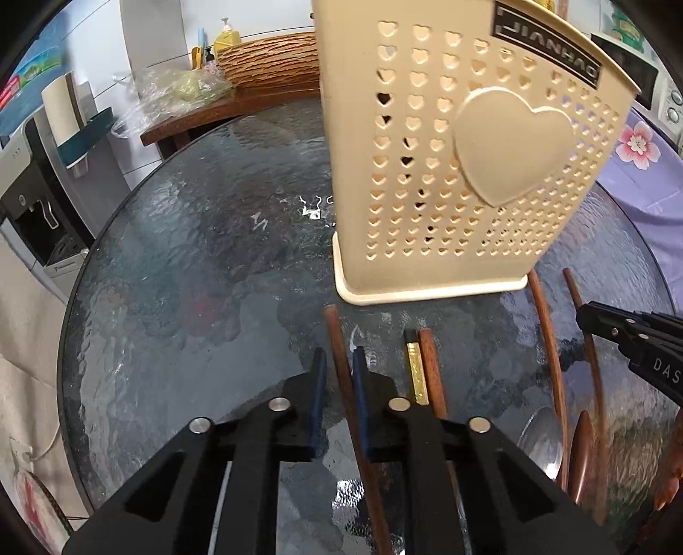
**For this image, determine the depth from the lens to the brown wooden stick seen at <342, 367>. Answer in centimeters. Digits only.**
13

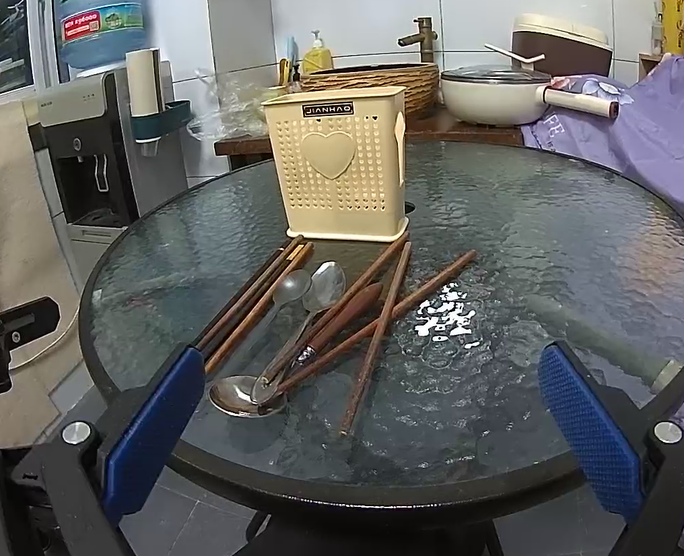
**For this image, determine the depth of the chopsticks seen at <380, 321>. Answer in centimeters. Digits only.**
31

